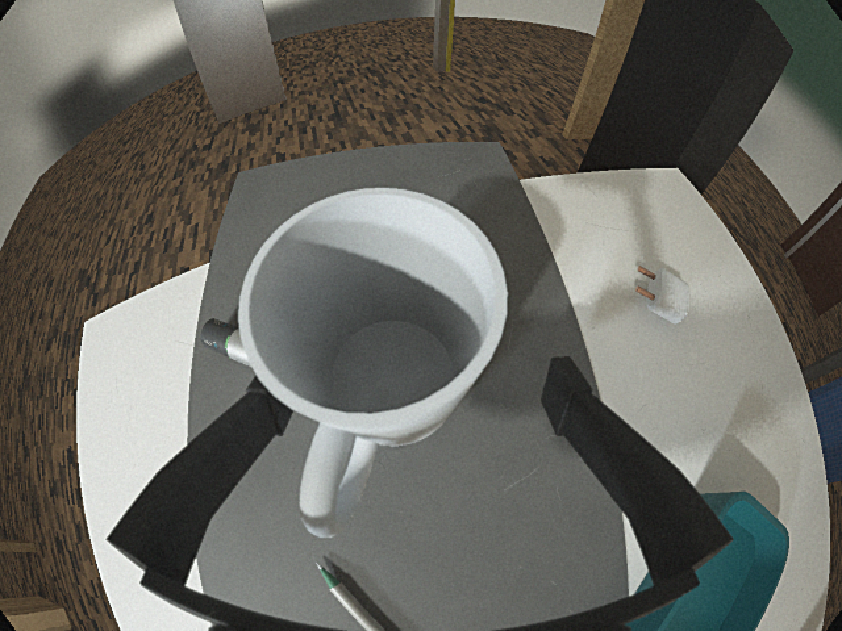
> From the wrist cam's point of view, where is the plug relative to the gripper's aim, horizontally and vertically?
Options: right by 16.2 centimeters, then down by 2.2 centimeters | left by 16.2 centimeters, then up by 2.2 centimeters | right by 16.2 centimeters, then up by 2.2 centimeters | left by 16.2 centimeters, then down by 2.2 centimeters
right by 16.2 centimeters, then up by 2.2 centimeters
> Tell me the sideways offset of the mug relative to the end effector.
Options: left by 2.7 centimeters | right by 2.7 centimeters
left by 2.7 centimeters
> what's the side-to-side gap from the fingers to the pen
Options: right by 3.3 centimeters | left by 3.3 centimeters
left by 3.3 centimeters
